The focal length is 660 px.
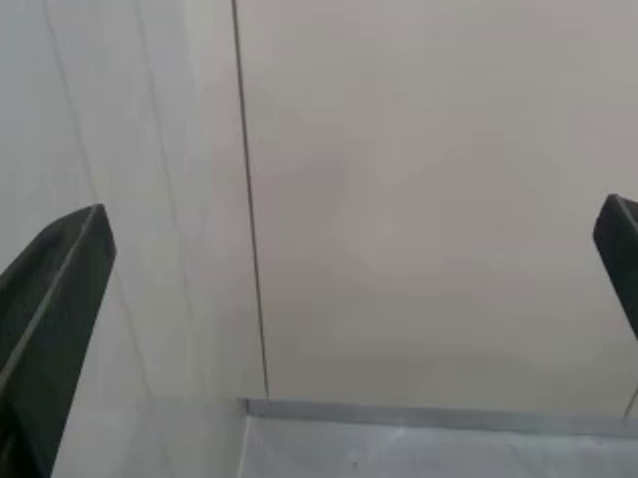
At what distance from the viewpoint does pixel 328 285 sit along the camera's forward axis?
616 millimetres

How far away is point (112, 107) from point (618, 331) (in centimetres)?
54.0

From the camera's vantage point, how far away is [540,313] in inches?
25.02

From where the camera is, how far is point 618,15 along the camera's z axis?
433mm

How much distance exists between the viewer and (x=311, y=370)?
702mm

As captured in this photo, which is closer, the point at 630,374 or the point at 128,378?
the point at 128,378

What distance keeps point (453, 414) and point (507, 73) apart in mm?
472

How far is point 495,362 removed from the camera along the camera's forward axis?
68.6 centimetres

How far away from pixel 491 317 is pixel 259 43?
351 millimetres

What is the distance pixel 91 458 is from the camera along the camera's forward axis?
0.32 meters

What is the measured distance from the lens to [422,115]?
19.29 inches

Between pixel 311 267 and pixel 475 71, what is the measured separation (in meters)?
0.23

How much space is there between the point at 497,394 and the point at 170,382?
41.1cm

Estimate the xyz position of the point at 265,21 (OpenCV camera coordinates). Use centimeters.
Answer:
(-3.6, -14.4, 43.9)

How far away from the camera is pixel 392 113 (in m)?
0.49

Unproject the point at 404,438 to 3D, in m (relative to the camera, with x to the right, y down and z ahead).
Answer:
(0.104, 0.246, 0.806)

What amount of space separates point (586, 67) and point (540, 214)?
135 millimetres

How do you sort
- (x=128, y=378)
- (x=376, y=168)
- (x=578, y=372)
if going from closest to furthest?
(x=128, y=378)
(x=376, y=168)
(x=578, y=372)

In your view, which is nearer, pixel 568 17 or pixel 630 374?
pixel 568 17

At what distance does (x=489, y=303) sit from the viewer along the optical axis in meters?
0.63

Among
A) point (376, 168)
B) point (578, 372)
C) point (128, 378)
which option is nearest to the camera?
point (128, 378)

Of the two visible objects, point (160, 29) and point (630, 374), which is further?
point (630, 374)

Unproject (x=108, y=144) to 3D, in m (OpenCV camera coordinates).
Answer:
(-0.103, -0.046, 0.321)
